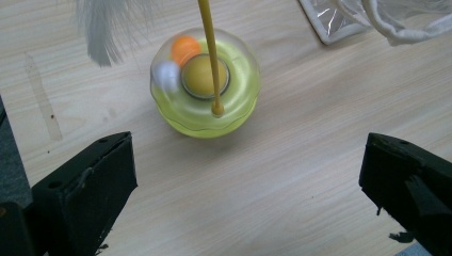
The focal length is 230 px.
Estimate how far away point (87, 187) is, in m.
0.065
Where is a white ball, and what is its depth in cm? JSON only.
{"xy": [167, 75], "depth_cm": 17.6}
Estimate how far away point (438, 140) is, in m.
0.260
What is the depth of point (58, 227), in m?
0.058
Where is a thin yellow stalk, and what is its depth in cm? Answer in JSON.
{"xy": [211, 47], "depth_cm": 14.0}
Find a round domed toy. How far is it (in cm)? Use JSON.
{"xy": [206, 91], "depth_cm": 17.3}
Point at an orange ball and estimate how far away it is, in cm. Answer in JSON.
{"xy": [184, 49], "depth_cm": 18.4}
